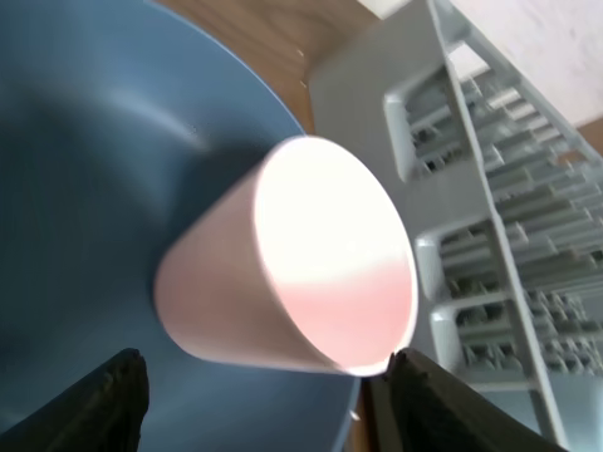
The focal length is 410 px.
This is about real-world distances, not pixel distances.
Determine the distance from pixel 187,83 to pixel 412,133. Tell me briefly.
The estimated distance from pixel 412,133 to pixel 187,83 is 14.1 cm.
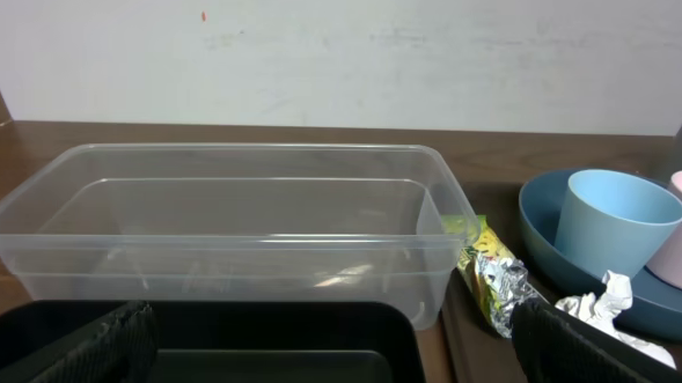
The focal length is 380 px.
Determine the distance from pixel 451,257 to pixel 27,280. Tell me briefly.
The estimated distance from pixel 27,280 to pixel 451,257 is 27.0 cm.
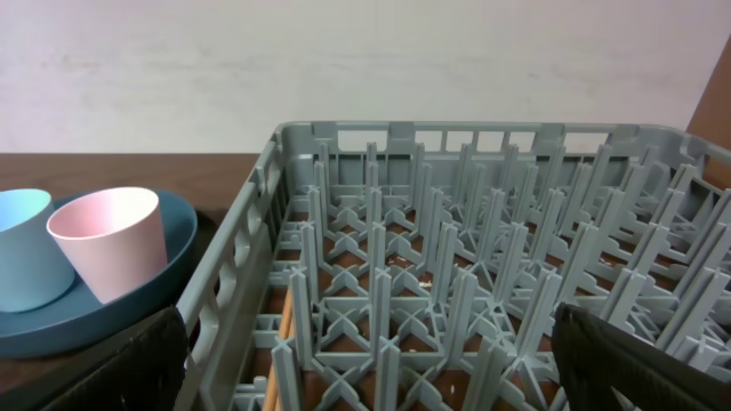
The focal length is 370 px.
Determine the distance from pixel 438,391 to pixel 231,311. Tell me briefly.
The estimated distance from pixel 231,311 to pixel 438,391 is 15.0 cm.
